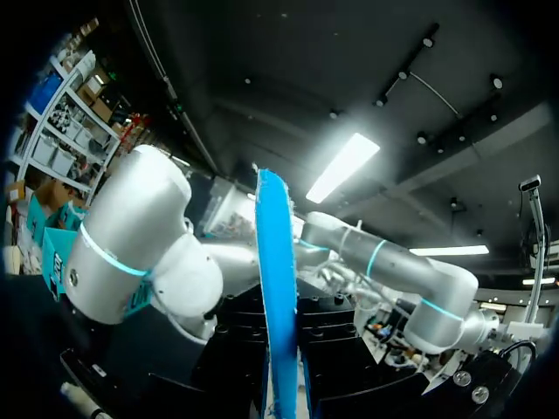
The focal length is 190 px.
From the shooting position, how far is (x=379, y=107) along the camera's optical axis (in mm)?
1911

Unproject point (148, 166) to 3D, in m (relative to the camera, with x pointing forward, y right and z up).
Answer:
(0.132, -0.130, 0.047)

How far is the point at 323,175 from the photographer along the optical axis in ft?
8.817

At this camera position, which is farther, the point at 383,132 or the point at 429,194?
the point at 429,194

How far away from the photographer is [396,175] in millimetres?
2808

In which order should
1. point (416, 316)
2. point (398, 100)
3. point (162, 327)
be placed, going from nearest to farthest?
point (416, 316), point (162, 327), point (398, 100)

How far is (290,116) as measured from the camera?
2915mm

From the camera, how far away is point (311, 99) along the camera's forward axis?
2.368 m

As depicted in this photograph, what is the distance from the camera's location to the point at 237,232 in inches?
258.31

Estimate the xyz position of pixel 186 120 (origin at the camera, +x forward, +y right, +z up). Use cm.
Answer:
(321.4, -222.9, 212.6)

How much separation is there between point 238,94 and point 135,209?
3602mm

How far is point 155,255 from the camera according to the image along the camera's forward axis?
144 mm

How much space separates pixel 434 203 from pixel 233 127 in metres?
4.790

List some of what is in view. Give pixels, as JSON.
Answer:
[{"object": "insole", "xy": [278, 305]}]

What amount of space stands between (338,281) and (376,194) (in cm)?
238.8

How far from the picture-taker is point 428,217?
314.7cm

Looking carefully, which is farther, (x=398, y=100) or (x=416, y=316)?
(x=398, y=100)

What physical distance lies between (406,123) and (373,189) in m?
1.953
